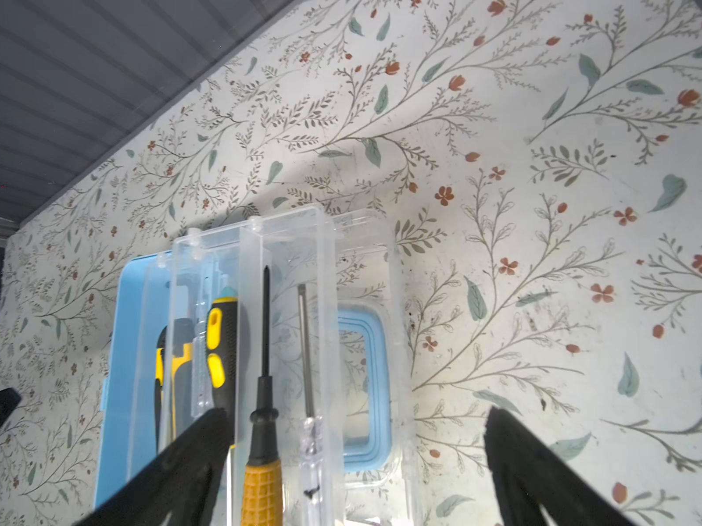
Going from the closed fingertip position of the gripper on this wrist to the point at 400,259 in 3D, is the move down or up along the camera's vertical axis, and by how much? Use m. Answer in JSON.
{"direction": "up", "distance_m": 0.052}

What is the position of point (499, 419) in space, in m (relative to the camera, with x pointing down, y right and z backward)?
(0.043, 0.044, -0.087)

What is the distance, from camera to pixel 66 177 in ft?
2.05

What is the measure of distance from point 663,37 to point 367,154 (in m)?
0.24

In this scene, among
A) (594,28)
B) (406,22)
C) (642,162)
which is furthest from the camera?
(406,22)

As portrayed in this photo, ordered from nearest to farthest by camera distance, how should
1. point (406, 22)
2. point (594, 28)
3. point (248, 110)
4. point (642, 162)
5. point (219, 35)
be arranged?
point (642, 162)
point (594, 28)
point (406, 22)
point (248, 110)
point (219, 35)

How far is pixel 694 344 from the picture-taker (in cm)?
18.3

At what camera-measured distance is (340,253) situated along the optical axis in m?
0.30

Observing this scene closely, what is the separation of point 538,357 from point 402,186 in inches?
6.94

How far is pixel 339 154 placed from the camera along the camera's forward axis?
325mm

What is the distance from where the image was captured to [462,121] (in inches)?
10.61

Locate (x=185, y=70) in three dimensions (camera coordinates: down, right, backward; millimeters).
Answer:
(-297, -271, -485)

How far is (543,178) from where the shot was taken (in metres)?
0.23

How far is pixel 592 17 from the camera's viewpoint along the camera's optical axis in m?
0.23

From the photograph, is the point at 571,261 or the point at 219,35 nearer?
the point at 571,261

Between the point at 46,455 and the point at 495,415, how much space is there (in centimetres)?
69.0

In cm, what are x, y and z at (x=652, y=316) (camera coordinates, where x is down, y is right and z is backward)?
(3.3, 20.2, -19.3)

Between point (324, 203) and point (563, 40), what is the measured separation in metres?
0.25

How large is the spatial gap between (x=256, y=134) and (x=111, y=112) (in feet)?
1.10

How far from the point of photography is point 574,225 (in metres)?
0.22

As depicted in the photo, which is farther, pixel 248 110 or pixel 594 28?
pixel 248 110

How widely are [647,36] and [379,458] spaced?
0.38 m

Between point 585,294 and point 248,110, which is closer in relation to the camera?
point 585,294

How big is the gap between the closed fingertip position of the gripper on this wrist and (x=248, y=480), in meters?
0.10

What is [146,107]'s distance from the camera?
0.53 metres

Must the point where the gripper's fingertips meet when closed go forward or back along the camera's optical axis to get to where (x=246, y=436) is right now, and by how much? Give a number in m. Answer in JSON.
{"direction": "forward", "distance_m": 0.082}

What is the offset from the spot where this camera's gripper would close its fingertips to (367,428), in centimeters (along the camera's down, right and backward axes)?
(9.0, 1.3, -17.1)
